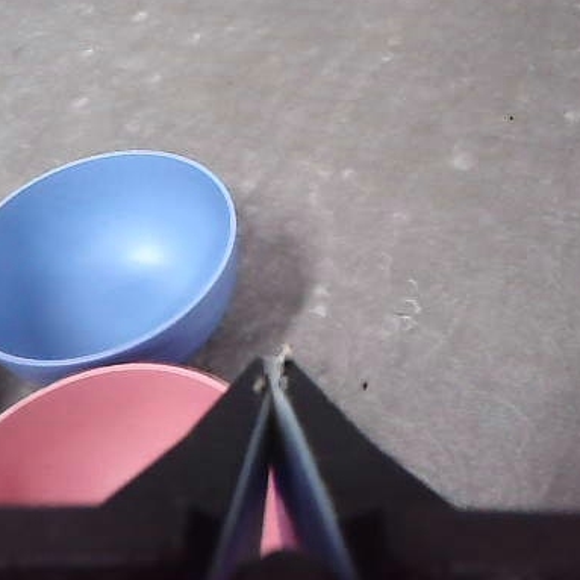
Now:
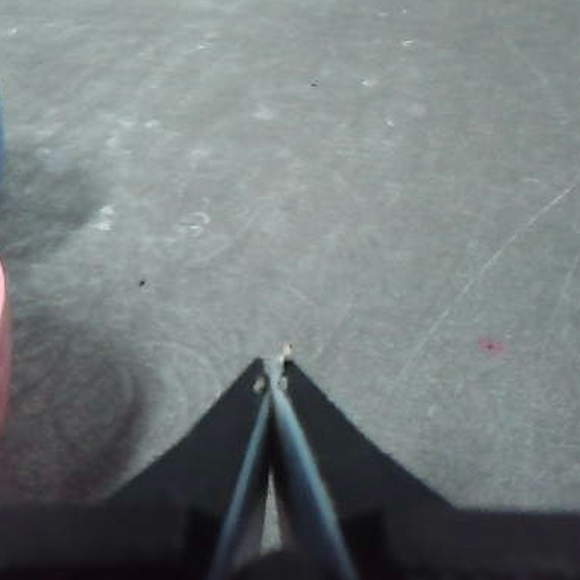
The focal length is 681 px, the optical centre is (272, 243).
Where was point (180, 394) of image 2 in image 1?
hidden
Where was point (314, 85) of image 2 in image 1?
[511, 119]
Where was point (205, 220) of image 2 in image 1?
[415, 309]
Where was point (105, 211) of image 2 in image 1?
[319, 291]
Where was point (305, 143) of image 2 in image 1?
[508, 206]
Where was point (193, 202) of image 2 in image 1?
[401, 284]
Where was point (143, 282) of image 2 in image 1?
[365, 385]
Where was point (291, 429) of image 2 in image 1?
on the gripper
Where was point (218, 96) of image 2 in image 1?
[411, 134]
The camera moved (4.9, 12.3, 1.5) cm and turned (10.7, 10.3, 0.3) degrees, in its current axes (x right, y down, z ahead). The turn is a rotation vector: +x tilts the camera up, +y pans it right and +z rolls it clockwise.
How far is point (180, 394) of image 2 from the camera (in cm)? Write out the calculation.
Match in image 1: hidden, so can't triangulate
Depth ≈ 27.3 cm
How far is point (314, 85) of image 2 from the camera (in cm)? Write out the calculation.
Match in image 1: (511, 119)
Lens distortion: small
Corrected for the turn = (511, 119) rotated by (-10.7, -10.3, -0.3) degrees = (377, 250)
Shift in y = 250 − 85 = 165 px
Pixels from centre = 250 − 243 = 7 px
Depth = (focal length × move down − pixels from centre × move ahead) ÷ shift = (681 × 12.3 − 7 × 1.5) ÷ 165 = (8376.3 − 10.5) ÷ 165 = 8365.8 ÷ 165 = 50.7 cm
